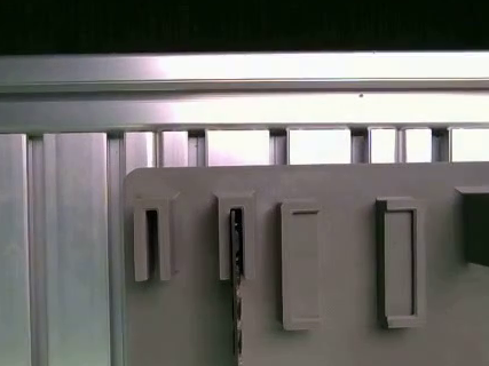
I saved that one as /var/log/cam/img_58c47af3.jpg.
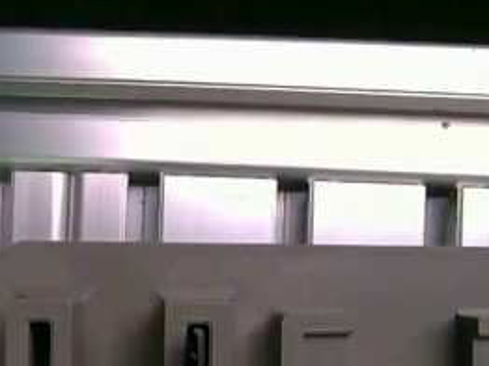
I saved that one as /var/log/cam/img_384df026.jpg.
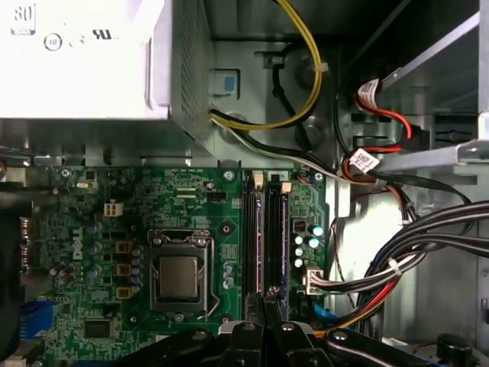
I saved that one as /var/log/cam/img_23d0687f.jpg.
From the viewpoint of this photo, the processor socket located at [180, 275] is 24.0 centimetres away.
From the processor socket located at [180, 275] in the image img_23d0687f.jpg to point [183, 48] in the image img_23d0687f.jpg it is 17.3 centimetres.
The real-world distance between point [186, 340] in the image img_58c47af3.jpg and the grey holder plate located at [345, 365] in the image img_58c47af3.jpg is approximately 7.7 centimetres.
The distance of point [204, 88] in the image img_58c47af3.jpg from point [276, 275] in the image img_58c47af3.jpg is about 9.6 centimetres.
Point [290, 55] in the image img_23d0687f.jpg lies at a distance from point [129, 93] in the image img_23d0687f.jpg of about 19.0 centimetres.
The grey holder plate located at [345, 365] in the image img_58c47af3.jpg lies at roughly 21.6 centimetres from the camera.
